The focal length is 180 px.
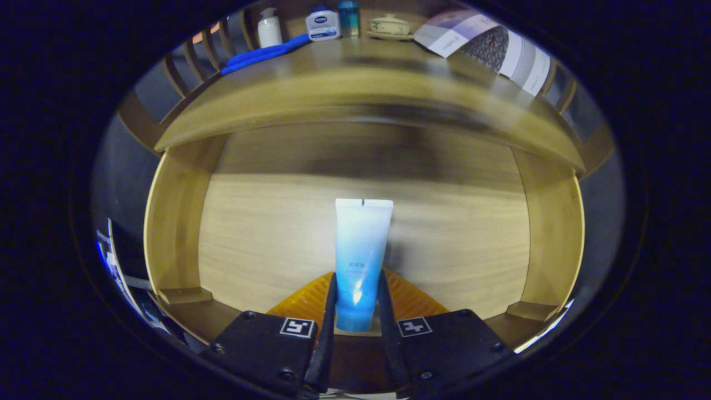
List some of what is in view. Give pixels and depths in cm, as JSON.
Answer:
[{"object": "open drawer", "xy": [266, 244], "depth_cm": 18.1}, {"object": "blue tube", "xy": [361, 249], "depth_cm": 11.4}]

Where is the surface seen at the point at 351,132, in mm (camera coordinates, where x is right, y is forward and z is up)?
(-13, 227, 110)

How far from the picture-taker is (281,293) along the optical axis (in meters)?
0.161

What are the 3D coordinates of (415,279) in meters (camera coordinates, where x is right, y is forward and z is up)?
(0.058, 0.168, -0.094)

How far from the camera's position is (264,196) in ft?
0.659

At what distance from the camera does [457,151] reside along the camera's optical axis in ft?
0.709

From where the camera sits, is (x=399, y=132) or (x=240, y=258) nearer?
(x=240, y=258)

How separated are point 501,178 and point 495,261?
13.9cm

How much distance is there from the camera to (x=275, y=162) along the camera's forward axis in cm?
21.6

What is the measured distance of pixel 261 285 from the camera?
0.162 metres

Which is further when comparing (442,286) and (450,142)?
(450,142)

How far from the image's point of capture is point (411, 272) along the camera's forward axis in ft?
0.559

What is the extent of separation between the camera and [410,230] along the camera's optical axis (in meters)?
0.186

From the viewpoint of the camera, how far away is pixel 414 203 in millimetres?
195

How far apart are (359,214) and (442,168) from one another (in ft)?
0.498

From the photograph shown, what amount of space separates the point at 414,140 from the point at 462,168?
7.8 centimetres

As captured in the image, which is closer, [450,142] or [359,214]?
[359,214]

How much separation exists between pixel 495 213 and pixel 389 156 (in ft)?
0.549
